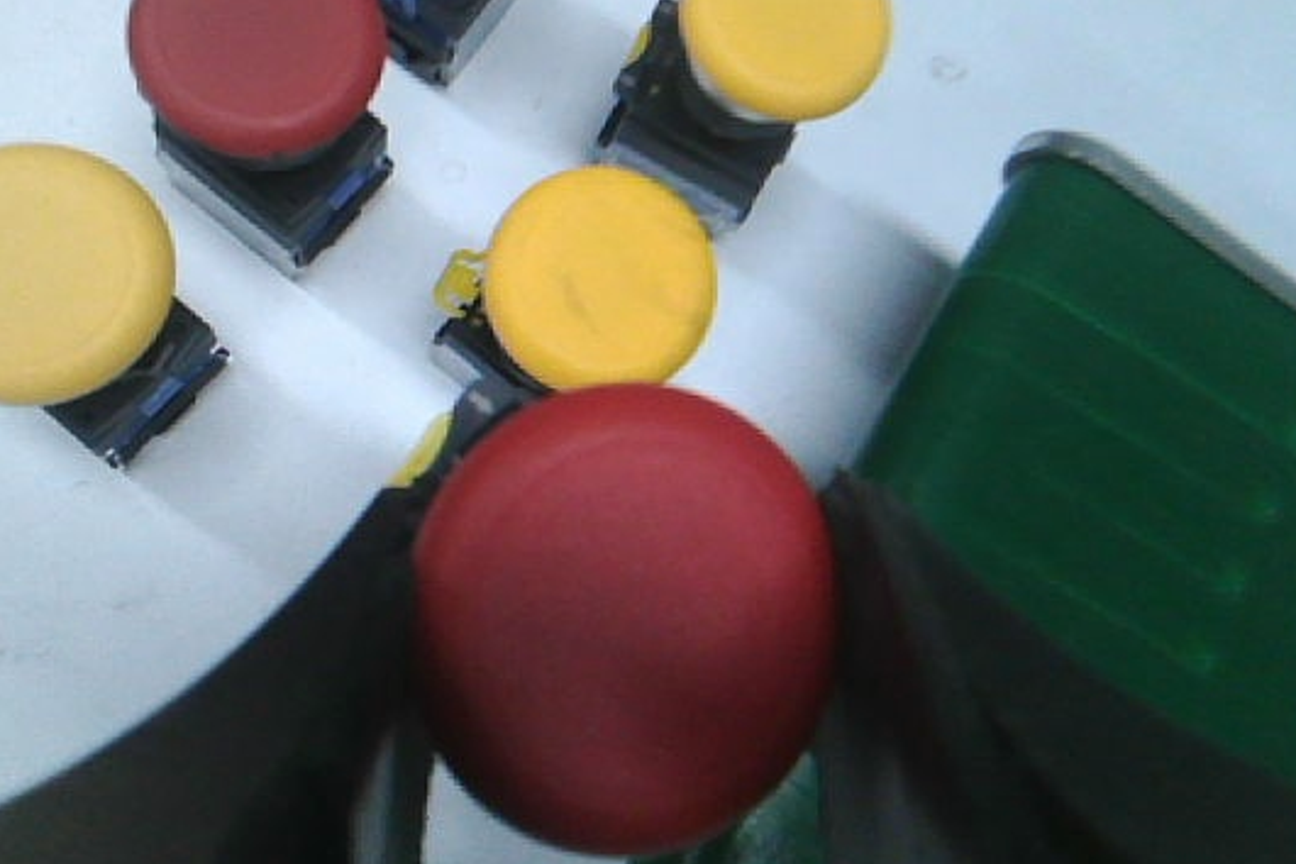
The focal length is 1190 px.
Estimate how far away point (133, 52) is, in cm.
18.4
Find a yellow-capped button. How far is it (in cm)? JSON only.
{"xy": [601, 267], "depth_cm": 19.2}
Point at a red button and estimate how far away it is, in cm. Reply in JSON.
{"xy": [628, 596], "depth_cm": 10.6}
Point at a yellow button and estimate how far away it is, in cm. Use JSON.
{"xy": [30, 255], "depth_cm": 17.2}
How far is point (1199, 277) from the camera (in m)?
0.221
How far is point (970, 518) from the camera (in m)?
0.201
